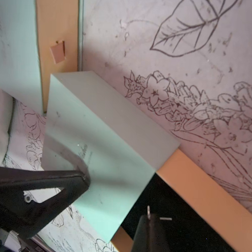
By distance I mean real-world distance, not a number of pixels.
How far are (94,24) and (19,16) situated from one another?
4.6cm

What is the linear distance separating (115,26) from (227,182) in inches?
4.80

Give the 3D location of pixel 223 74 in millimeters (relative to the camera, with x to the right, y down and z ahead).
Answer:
(53, -26, 85)

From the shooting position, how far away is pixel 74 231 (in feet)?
0.86

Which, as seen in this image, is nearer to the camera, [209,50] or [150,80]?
[209,50]

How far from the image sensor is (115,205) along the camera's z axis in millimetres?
117

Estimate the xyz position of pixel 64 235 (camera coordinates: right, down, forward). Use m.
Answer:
(-0.096, 0.166, 0.288)

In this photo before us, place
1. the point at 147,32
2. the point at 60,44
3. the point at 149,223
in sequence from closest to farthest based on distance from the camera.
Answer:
1. the point at 149,223
2. the point at 147,32
3. the point at 60,44

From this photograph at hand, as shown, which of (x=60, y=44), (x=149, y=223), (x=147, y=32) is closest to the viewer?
(x=149, y=223)

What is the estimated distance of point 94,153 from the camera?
0.11 meters

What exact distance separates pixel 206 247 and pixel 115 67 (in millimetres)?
127

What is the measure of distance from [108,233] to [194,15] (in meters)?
0.15

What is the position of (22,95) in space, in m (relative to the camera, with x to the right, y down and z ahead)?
(-0.082, -0.022, 0.150)

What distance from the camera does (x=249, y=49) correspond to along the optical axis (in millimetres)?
75

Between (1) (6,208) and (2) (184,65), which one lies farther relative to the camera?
(1) (6,208)

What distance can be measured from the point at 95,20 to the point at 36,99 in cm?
7.0

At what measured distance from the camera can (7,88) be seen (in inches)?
6.41

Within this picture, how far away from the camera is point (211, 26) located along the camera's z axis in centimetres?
8.3

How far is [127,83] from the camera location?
0.414 feet

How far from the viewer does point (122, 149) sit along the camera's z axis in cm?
9.7

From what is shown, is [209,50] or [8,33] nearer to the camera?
[209,50]

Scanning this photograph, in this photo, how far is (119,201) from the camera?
11.3 cm
